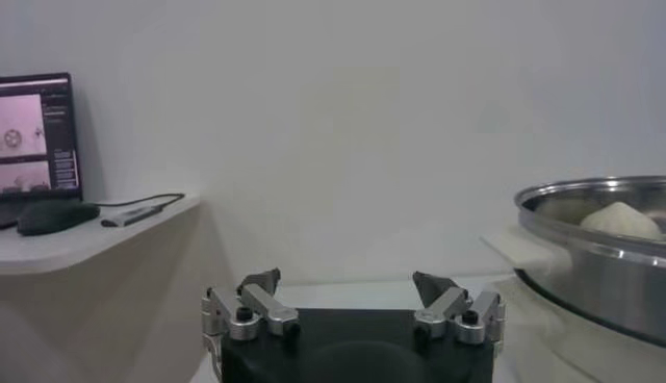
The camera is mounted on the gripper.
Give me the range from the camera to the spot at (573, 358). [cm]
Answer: Roughly 29.3 centimetres
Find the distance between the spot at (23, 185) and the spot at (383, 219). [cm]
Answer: Roughly 71.5 centimetres
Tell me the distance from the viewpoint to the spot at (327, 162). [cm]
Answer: Roughly 66.4 centimetres
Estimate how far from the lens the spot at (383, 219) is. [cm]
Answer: Roughly 67.5 centimetres
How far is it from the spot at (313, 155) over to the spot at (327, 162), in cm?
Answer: Roughly 3.0 centimetres
